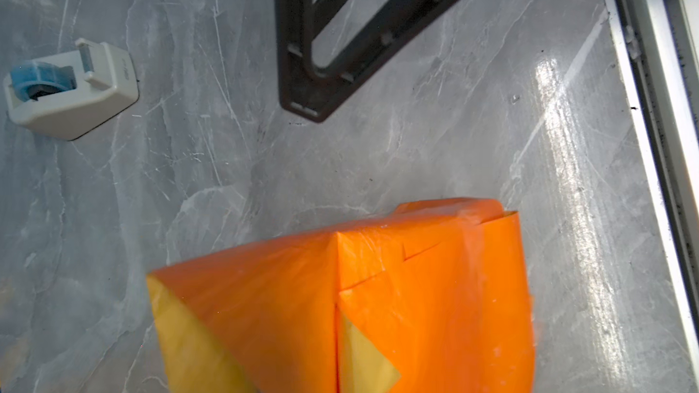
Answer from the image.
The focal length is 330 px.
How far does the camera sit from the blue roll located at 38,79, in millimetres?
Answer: 299
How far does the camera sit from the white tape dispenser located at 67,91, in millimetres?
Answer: 311
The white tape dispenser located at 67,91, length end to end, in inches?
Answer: 4.9
